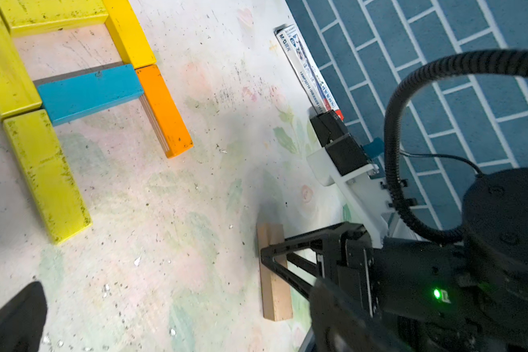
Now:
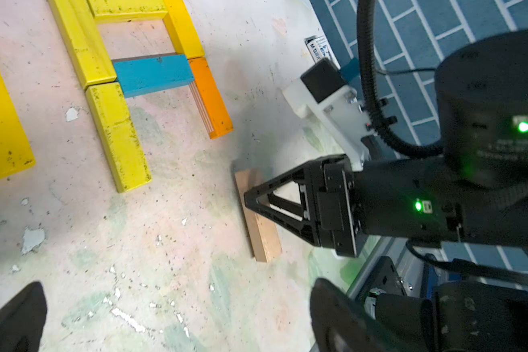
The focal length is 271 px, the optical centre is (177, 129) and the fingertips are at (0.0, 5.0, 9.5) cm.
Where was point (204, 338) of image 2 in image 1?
out of view
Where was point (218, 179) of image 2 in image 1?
[178, 204]
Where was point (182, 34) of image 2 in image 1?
[127, 40]
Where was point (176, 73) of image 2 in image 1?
[120, 87]
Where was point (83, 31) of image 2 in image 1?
out of view
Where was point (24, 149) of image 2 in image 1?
out of view
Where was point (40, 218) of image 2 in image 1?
out of view
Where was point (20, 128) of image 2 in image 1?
out of view
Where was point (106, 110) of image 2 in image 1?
[27, 147]
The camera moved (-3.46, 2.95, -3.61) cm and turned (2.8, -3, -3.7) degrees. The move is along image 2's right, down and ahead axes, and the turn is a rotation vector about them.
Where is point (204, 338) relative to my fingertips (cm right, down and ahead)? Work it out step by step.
In image 1: out of view, so can't triangulate
Depth by eye ≈ 23.7 cm
Right of the camera ≈ 2.4 cm
Down from the camera ≈ 17.0 cm
From the fingertips = (right, down, depth) − fingertips = (2.4, 17.0, 23.7) − (0.0, 5.0, 9.5) = (2.4, 12.0, 14.2) cm
Between the fingers? no
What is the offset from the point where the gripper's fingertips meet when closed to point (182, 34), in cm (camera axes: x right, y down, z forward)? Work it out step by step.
In image 1: (127, 40)
Lens distortion: small
Without the rotation = (127, 40) rotated by (-2.8, 3, 3.7) degrees = (147, 53)
Parallax in x = 147 − 182 = -35 px
Pixels from centre = 147 − 177 = -30 px
Depth = (focal length × move right − pixels from centre × move ahead) / parallax = (271 × (-3.46) − (-30) × (-3.61)) / (-35) = (-937.66 − 108.3) / (-35) = -1045.96 / (-35) = 29.9 cm
Right of the camera ≈ 0.5 cm
Down from the camera ≈ -9.8 cm
From the fingertips = (right, down, depth) − fingertips = (0.5, -9.8, 29.9) − (0.0, 5.0, 9.5) = (0.5, -14.8, 20.4) cm
Between the fingers? no
